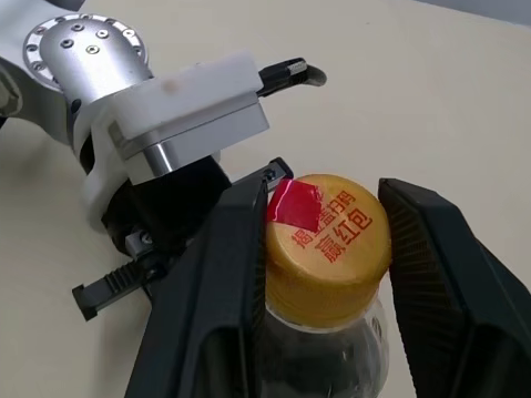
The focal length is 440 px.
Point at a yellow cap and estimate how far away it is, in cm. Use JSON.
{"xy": [325, 272], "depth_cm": 7.8}
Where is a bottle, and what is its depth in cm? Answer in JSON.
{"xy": [323, 344], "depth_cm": 9.1}
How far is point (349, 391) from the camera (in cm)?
9.7
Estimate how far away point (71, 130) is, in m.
0.207
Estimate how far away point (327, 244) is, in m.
0.082
